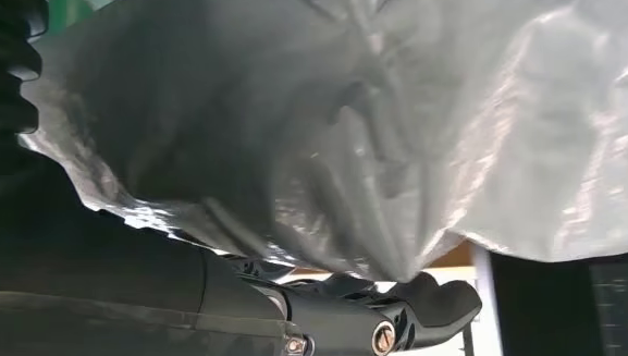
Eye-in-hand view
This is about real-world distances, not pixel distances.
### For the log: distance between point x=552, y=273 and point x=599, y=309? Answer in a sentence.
In the real scene, point x=552, y=273 and point x=599, y=309 are separated by 0.028 metres, point to point.

